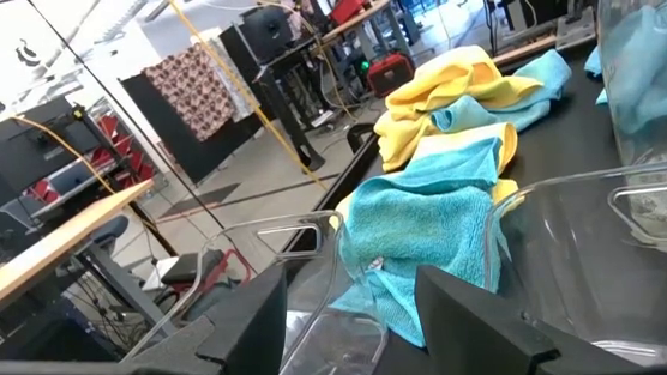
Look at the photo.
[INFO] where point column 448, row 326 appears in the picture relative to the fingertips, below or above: below
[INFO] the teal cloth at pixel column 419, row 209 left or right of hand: right
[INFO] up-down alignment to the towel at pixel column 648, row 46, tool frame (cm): up by 7.1
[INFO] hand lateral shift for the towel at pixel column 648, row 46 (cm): right by 15.4
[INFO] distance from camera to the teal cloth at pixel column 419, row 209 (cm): 33.8
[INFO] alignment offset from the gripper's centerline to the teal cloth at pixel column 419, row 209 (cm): right by 7.7 and down by 5.1
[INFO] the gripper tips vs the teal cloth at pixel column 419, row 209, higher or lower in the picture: lower
